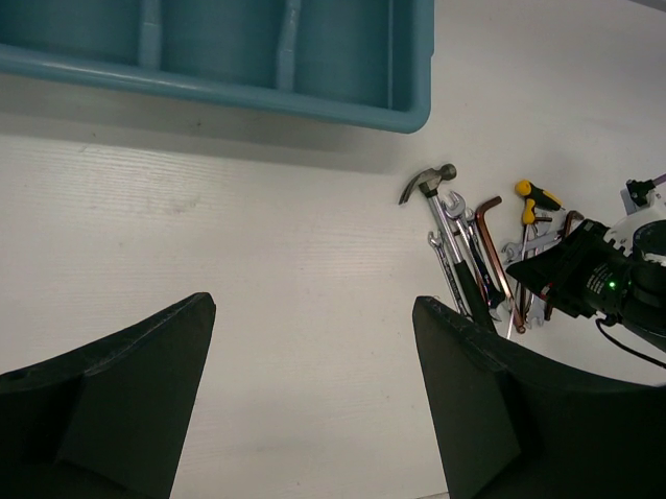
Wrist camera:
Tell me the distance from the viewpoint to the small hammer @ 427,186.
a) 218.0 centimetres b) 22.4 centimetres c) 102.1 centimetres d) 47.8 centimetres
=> d) 47.8 centimetres
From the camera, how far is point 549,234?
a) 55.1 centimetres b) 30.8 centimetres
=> a) 55.1 centimetres
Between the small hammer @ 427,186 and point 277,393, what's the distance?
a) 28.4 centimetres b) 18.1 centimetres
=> a) 28.4 centimetres
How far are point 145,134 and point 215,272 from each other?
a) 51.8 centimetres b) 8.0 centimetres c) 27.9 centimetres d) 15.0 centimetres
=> d) 15.0 centimetres
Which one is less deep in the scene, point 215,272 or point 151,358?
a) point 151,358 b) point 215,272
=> a) point 151,358
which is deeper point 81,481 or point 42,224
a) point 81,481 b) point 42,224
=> b) point 42,224
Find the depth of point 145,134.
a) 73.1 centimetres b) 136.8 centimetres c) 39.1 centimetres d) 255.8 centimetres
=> c) 39.1 centimetres
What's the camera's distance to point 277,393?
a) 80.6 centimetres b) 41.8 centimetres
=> b) 41.8 centimetres
